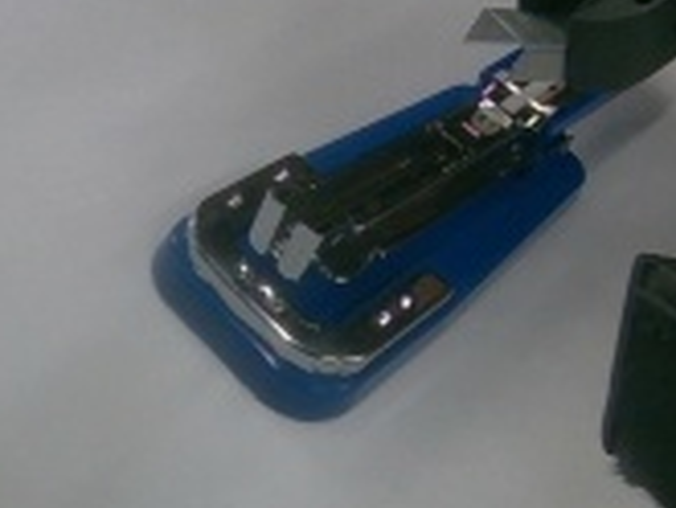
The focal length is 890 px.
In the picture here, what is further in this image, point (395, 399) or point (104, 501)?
point (395, 399)

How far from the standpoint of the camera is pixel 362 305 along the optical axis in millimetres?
204

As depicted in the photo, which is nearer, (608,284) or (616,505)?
(616,505)

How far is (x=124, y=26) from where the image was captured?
26.9cm

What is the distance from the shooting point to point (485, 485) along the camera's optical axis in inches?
8.15

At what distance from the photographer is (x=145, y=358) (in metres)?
0.194

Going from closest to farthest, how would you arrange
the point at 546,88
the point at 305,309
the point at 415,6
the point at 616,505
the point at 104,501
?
the point at 104,501 < the point at 305,309 < the point at 616,505 < the point at 546,88 < the point at 415,6

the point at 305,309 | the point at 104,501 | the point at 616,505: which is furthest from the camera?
the point at 616,505

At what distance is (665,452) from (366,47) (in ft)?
0.779

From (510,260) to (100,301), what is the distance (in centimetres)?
11.2

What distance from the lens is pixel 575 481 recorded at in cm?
21.7

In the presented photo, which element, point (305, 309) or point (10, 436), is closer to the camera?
point (10, 436)

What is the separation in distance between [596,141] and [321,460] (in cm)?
16.7

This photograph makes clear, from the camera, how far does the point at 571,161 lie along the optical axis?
279 mm

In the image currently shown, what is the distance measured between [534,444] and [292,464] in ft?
0.198

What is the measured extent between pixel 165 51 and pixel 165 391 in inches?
4.77

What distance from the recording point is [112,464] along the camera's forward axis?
0.573 feet

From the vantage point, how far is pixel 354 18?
0.315m

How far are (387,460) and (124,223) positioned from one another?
0.273ft

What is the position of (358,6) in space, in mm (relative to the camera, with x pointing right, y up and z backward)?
(5, 87, -321)

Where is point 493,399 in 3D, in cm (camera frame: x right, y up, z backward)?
(3.5, -3.4, -22.4)

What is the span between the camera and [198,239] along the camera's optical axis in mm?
200

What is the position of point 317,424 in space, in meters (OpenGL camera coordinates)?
(-0.006, -0.037, -0.200)
